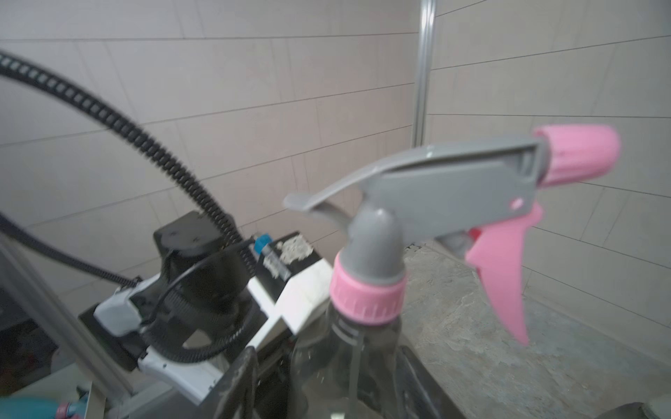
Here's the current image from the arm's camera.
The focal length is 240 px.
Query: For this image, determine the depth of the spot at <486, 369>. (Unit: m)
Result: 0.528
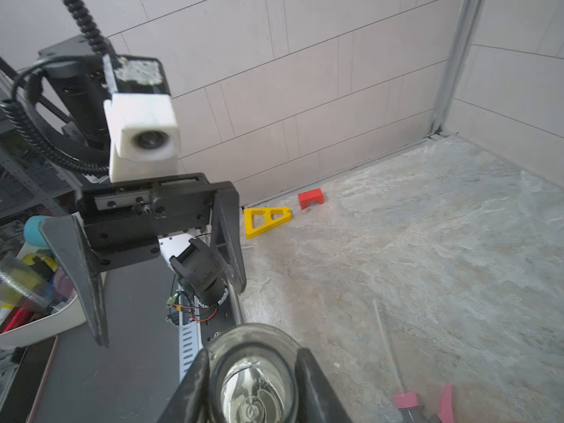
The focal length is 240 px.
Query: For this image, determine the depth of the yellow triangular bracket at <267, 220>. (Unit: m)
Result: 0.626
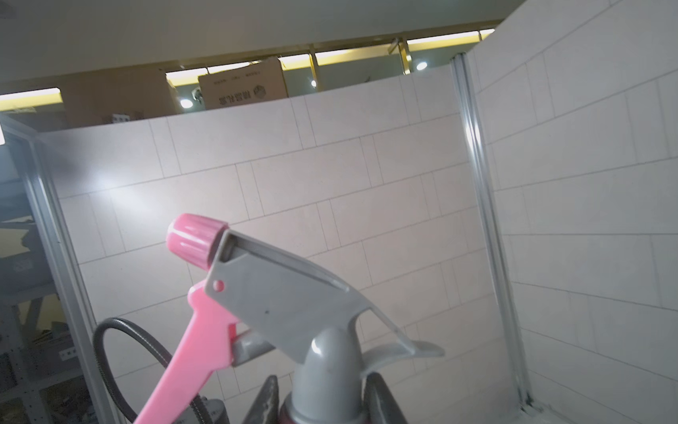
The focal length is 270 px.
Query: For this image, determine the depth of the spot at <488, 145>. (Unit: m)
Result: 0.750
